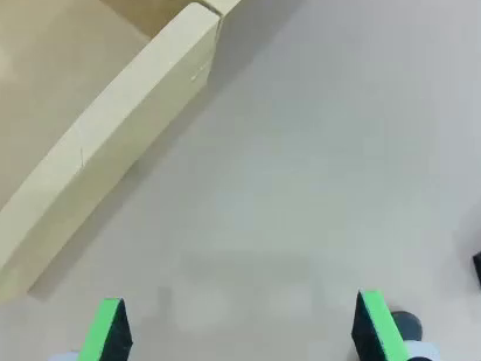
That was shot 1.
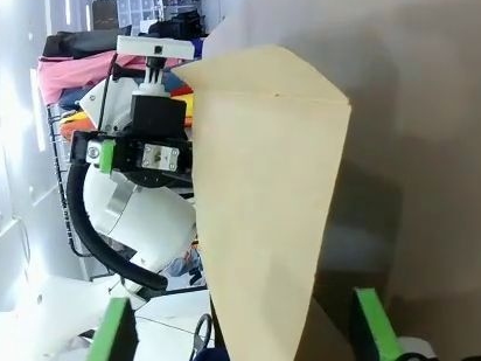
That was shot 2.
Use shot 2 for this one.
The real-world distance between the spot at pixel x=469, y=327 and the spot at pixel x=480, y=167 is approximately 6.6 cm.
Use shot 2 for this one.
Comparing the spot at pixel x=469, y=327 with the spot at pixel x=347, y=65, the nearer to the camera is the spot at pixel x=469, y=327.
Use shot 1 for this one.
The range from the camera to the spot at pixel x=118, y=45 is 27.0 cm.
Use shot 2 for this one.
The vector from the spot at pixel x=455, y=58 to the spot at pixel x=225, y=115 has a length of 14.0 cm.
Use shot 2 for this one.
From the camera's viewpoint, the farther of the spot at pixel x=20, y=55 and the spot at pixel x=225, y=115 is the spot at pixel x=20, y=55.
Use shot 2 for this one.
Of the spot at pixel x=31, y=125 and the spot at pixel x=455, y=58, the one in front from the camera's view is the spot at pixel x=455, y=58.
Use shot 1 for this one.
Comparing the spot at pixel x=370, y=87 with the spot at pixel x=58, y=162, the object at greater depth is the spot at pixel x=370, y=87.
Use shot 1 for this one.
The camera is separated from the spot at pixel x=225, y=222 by 26.4 cm.
